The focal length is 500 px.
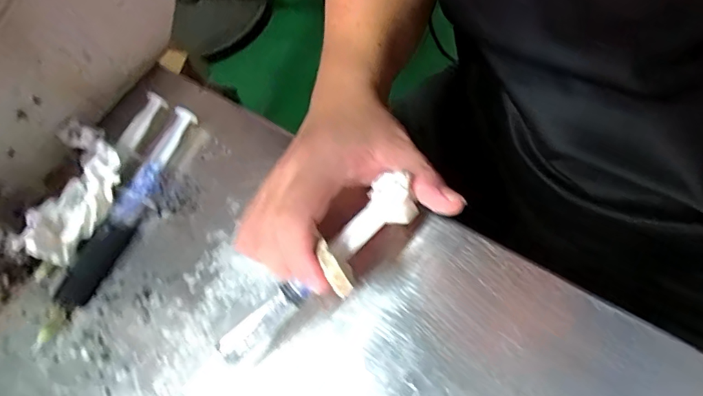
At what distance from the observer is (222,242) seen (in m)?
0.348

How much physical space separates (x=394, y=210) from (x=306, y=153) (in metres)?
0.060

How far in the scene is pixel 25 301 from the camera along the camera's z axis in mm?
355

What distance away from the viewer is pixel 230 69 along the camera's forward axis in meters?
1.401

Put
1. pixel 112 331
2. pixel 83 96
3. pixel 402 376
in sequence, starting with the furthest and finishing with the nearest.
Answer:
pixel 83 96 > pixel 112 331 > pixel 402 376

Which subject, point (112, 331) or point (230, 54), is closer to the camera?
point (112, 331)

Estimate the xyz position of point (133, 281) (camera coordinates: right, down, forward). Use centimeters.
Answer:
(-14.1, 5.4, 34.8)

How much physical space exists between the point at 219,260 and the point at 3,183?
153 millimetres

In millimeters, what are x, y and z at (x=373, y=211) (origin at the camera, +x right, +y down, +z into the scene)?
(13, 7, 274)

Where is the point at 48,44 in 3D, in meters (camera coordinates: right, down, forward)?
(-0.188, -0.097, 0.336)

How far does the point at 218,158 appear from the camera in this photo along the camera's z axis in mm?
374

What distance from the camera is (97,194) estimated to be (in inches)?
13.30

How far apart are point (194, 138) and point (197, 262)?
3.84 inches

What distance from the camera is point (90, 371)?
1.080 ft

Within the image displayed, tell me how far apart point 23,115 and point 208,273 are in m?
0.155

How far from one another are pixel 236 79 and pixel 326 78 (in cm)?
109.9

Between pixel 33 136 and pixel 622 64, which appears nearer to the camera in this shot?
pixel 622 64

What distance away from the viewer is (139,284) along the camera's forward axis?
34.6 centimetres

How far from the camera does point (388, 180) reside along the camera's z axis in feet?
0.876

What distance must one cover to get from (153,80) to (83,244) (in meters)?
0.136

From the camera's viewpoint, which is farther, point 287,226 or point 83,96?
point 83,96

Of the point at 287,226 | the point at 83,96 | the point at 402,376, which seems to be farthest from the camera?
the point at 83,96

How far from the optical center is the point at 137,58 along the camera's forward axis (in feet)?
1.299
